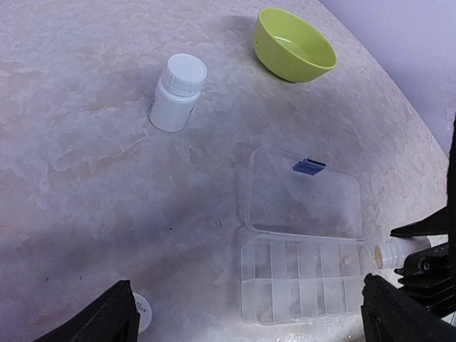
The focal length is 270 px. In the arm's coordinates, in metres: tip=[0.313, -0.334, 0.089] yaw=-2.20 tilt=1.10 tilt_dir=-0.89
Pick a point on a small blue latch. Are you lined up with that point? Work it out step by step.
Small blue latch: at (308, 166)
Where the gripper would land if lowered straight down: (192, 304)
Error right in the image ≈ 0.097 m
Error up in the image ≈ 0.121 m
Image right, in the arm's axes = (cos(yaw), sin(yaw)) = (cos(-2.20), sin(-2.20)) = (-0.589, -0.808)
Image up, in the arm's axes = (-sin(yaw), cos(yaw)) = (0.808, -0.589)
Move = error right × image right + error up × image up = 0.097 × (-0.589, -0.808) + 0.121 × (0.808, -0.589) = (0.041, -0.150) m
Goal = tip + move = (0.313, -0.334) + (0.041, -0.150) = (0.354, -0.484) m
Distance to move = √(0.041² + (-0.150)²) = 0.156 m
Lined up (within 0.02 m)? 0.156 ≥ 0.02, so no
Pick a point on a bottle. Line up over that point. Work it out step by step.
Bottle: at (180, 82)
Where the gripper would land if lowered straight down: (192, 304)
Error right in the image ≈ -0.035 m
Error up in the image ≈ 0.128 m
Image right, in the arm's axes = (cos(yaw), sin(yaw)) = (cos(-2.20), sin(-2.20)) = (-0.589, -0.808)
Image up, in the arm's axes = (-sin(yaw), cos(yaw)) = (0.808, -0.589)
Move = error right × image right + error up × image up = -0.035 × (-0.589, -0.808) + 0.128 × (0.808, -0.589) = (0.124, -0.047) m
Goal = tip + move = (0.313, -0.334) + (0.124, -0.047) = (0.437, -0.381) m
Distance to move = √(0.124² + (-0.047)²) = 0.133 m
Lined up already (within 0.02 m)? 0.133 ≥ 0.02, so no
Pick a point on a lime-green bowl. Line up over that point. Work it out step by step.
Lime-green bowl: at (276, 45)
Where the gripper would land if lowered straight down: (192, 304)
Error right in the image ≈ 0.053 m
Error up in the image ≈ 0.239 m
Image right, in the arm's axes = (cos(yaw), sin(yaw)) = (cos(-2.20), sin(-2.20)) = (-0.589, -0.808)
Image up, in the arm's axes = (-sin(yaw), cos(yaw)) = (0.808, -0.589)
Move = error right × image right + error up × image up = 0.053 × (-0.589, -0.808) + 0.239 × (0.808, -0.589) = (0.162, -0.184) m
Goal = tip + move = (0.313, -0.334) + (0.162, -0.184) = (0.475, -0.518) m
Distance to move = √(0.162² + (-0.184)²) = 0.245 m
Lined up already (within 0.02 m)? 0.245 ≥ 0.02, so no
